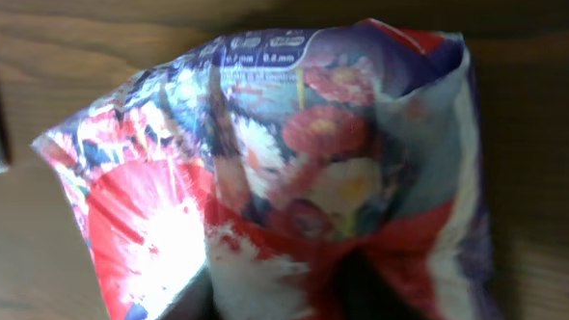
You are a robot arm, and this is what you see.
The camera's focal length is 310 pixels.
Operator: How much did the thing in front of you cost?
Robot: I can't tell from the photo.
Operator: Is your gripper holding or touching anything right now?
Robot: I can't clearly see my gripper in this view, so I can't tell whether it is holding or touching anything.
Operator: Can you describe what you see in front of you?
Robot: A shiny, crumpled plastic packet lies on a dark brown wooden surface. It is printed in red, purple and white with pictures of flowers, and a bright glare shows on its lower left. The view is rather blurry.
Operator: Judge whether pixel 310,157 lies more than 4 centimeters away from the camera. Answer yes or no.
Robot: Yes
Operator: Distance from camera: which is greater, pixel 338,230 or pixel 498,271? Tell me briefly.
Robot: Looks like pixel 498,271.
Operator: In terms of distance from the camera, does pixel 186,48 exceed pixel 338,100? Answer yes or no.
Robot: Yes
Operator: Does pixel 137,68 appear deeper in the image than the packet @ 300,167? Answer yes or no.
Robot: Yes
